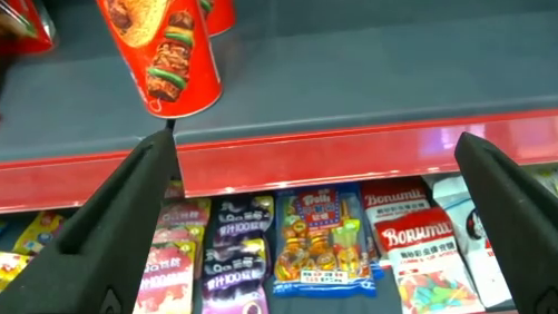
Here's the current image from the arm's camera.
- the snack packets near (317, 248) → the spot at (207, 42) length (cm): 42.1
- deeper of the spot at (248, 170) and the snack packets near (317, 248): snack packets near (317, 248)
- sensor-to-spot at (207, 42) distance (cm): 26.2
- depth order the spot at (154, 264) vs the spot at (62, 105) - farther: spot at (154, 264)
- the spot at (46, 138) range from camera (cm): 27.3
